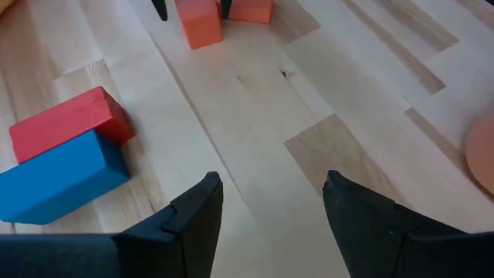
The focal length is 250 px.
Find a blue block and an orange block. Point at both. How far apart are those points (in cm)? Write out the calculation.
Blue block: pixel (60, 180), depth ≈ 14.1 cm
Orange block: pixel (197, 11), depth ≈ 18.9 cm
Difference in the image plane ≈ 13.9 cm
Depth difference = 18.9 - 14.1 = 4.8 cm
Total distance = √(difference in the image plane² + depth difference²) = √(13.9² + 4.8²) = 14.7 cm
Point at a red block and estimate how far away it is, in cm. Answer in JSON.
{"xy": [91, 111], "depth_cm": 15.8}
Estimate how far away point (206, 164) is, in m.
0.172
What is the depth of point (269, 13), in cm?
20.9
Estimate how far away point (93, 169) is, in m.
0.142
